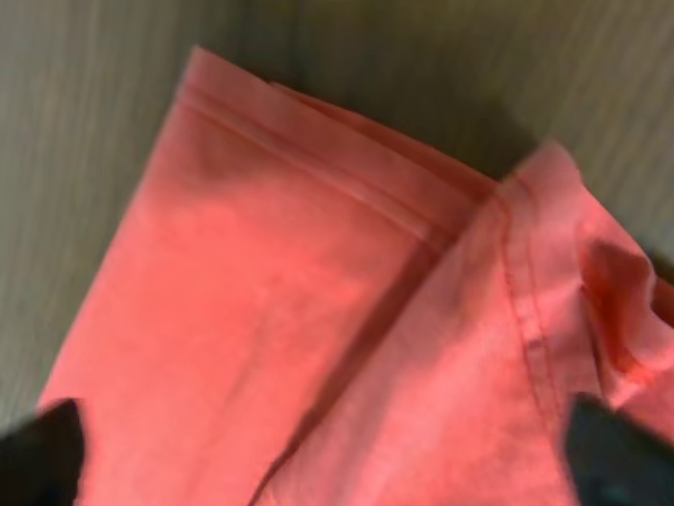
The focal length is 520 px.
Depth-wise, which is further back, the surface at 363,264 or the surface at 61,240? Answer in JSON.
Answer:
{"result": "surface at 61,240"}
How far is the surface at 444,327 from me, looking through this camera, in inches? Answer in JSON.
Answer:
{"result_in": 6.0}
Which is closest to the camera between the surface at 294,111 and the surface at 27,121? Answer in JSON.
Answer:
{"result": "surface at 294,111"}
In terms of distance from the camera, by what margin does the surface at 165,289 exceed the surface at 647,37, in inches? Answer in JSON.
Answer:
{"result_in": 2.9}
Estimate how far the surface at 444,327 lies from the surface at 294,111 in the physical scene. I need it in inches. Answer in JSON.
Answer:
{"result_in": 3.4}
